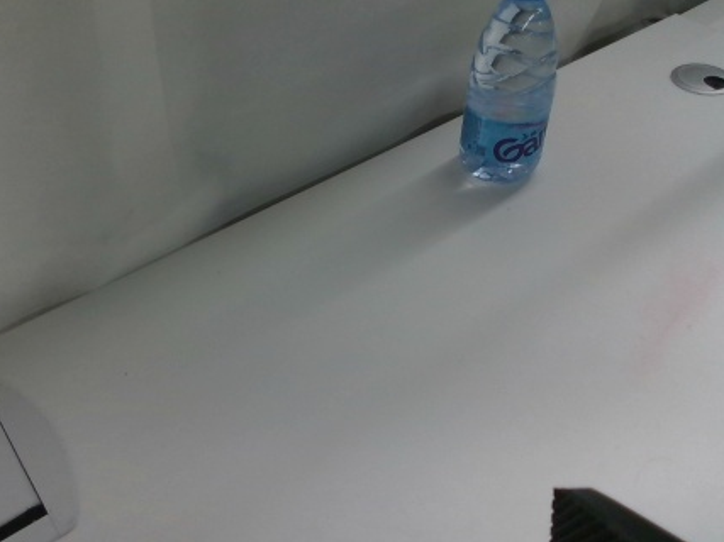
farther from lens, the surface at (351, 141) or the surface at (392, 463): the surface at (351, 141)
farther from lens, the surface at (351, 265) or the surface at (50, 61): the surface at (351, 265)
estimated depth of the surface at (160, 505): 43.4 centimeters
